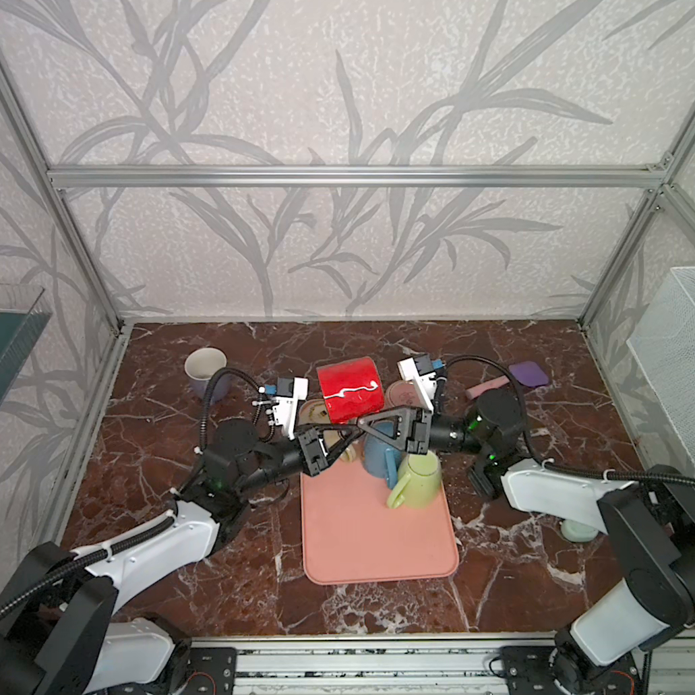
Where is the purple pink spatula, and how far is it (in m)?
(528, 373), 1.137 m
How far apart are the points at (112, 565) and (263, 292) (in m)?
0.84
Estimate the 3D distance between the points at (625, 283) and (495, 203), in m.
0.37
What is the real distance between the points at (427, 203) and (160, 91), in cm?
55.1
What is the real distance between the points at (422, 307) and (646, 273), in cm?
49.3
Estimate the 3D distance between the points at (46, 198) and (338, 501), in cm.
81.9
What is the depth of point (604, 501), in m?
0.49
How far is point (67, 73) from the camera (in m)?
0.84
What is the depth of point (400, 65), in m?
0.84
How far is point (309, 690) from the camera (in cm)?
74.5
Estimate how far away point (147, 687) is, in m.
0.69
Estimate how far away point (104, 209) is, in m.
1.04
